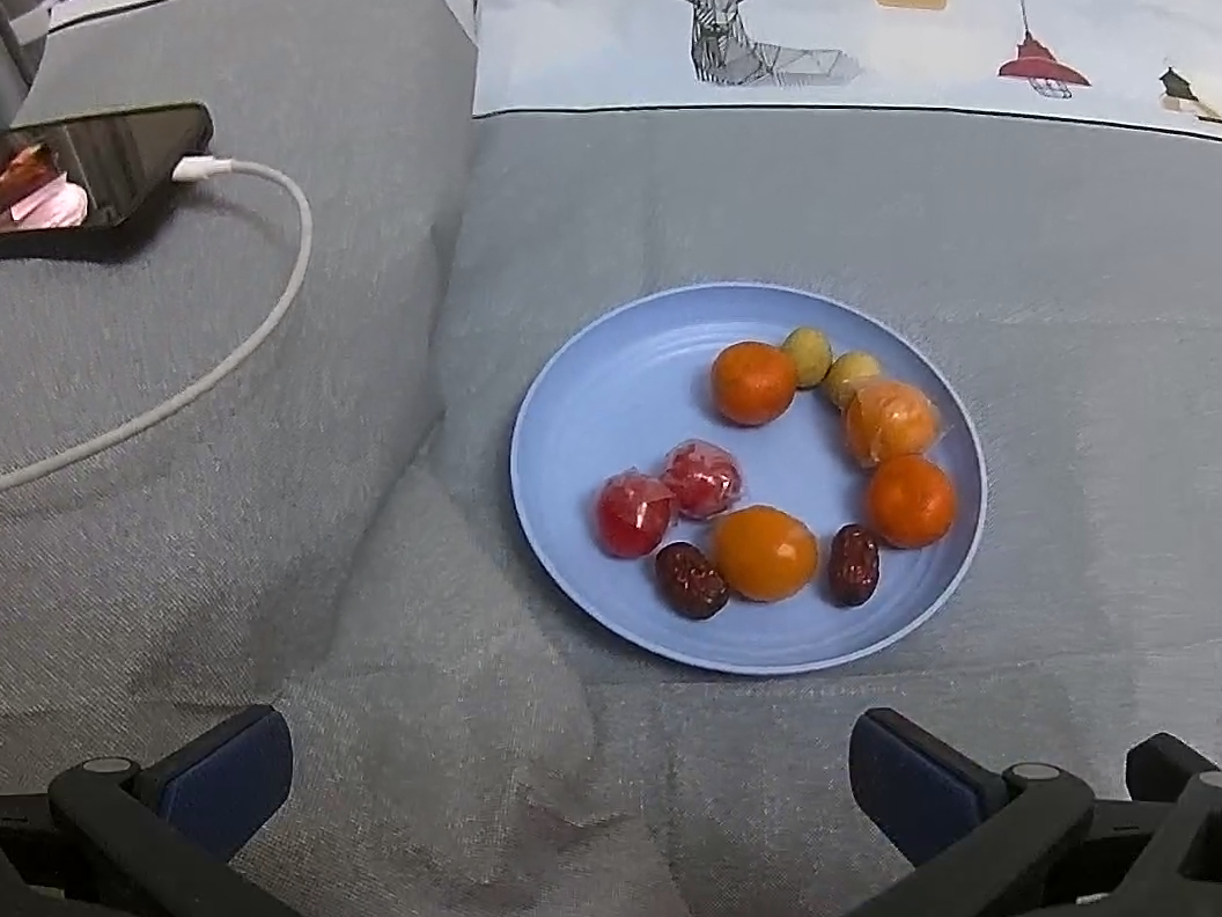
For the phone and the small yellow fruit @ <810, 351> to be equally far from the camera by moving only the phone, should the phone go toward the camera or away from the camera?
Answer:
Away from the camera.
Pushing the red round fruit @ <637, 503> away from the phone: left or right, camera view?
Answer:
Right.
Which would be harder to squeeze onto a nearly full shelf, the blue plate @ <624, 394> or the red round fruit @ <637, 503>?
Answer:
The blue plate.
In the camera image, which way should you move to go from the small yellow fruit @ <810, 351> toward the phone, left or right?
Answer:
Left.
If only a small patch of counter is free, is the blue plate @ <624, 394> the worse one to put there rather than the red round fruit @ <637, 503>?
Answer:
Yes.
